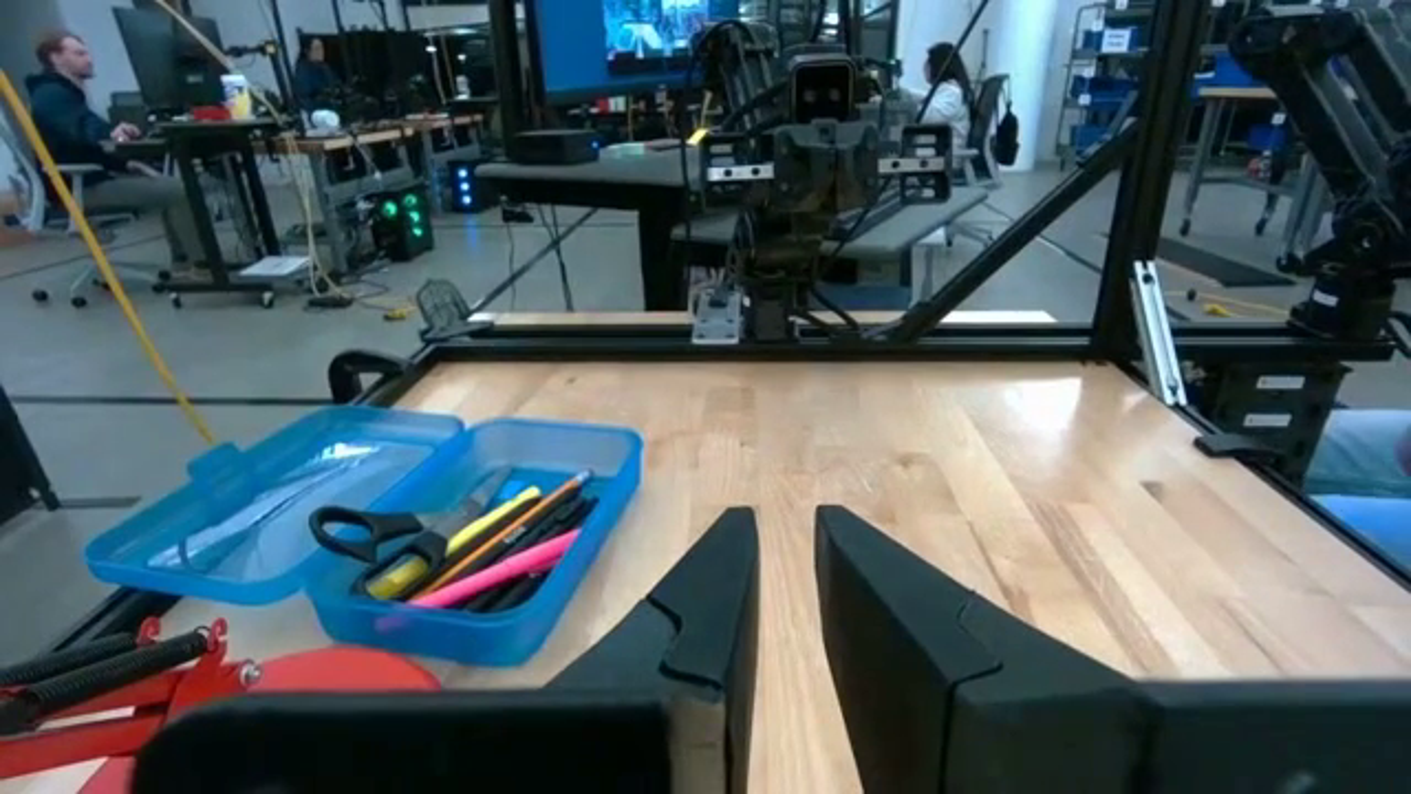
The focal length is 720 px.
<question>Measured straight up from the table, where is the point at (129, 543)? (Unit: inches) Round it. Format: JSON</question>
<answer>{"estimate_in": 1}</answer>
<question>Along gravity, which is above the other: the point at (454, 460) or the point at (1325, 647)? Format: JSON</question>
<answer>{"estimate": "point at (454, 460)"}</answer>
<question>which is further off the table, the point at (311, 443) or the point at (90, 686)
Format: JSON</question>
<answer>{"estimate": "point at (90, 686)"}</answer>
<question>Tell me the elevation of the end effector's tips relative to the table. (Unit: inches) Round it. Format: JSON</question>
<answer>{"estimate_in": 9}</answer>
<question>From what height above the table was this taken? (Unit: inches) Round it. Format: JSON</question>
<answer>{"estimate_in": 11}</answer>
